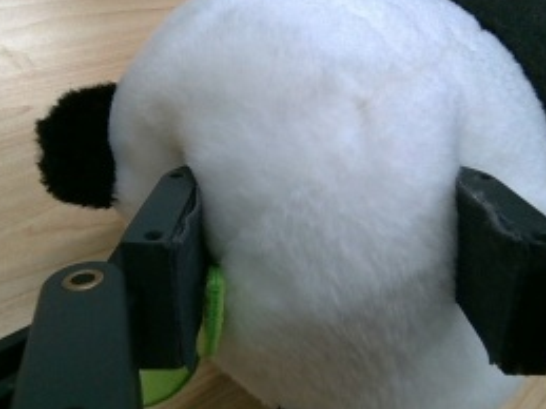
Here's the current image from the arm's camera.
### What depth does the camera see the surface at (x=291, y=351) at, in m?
0.084

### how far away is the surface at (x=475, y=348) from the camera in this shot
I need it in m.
0.087

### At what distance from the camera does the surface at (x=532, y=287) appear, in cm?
6.6

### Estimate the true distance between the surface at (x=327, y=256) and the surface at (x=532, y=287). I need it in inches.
1.2

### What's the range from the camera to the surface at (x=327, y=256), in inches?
3.0

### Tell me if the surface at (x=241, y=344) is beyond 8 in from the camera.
Nope

